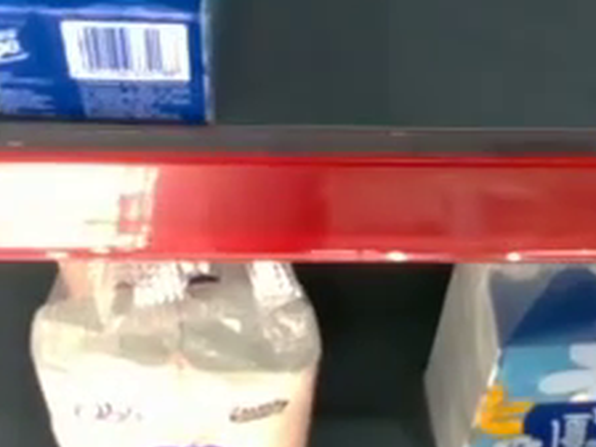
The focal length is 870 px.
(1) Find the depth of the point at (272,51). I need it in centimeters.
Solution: 33.8 centimeters
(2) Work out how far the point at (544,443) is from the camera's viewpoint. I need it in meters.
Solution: 0.637 meters
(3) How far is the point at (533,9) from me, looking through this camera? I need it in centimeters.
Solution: 36.2 centimeters
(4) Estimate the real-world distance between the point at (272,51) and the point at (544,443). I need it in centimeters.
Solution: 41.7 centimeters
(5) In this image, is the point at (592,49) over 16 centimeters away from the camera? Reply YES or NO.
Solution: YES
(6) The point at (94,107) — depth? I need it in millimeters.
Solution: 300 millimeters
